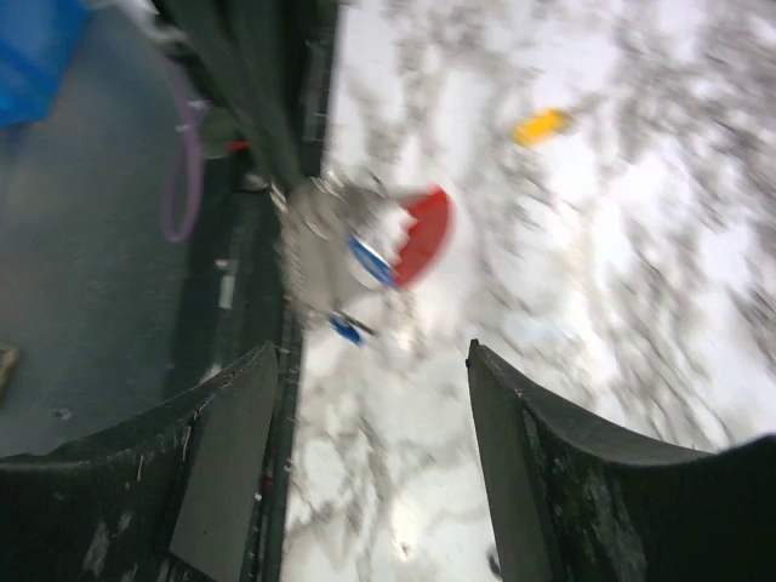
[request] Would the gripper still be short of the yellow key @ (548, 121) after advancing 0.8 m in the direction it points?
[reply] no
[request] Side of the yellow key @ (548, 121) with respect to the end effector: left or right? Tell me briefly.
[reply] Compared with the jaws, the yellow key @ (548, 121) is off to the right.
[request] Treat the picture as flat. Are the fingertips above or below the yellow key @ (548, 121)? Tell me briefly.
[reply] In the picture, the fingertips are below the yellow key @ (548, 121).
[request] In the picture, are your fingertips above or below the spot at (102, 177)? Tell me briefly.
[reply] The fingertips appear below the spot at (102, 177) in the picture.
